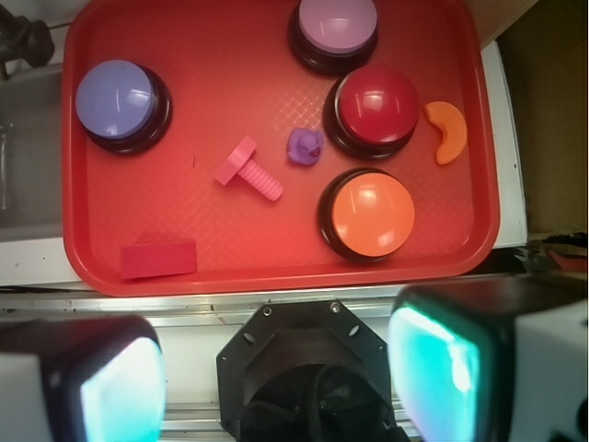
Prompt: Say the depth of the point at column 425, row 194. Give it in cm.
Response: 28.9

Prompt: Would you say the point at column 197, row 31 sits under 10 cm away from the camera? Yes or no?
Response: No

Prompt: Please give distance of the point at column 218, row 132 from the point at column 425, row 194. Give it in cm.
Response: 20.8

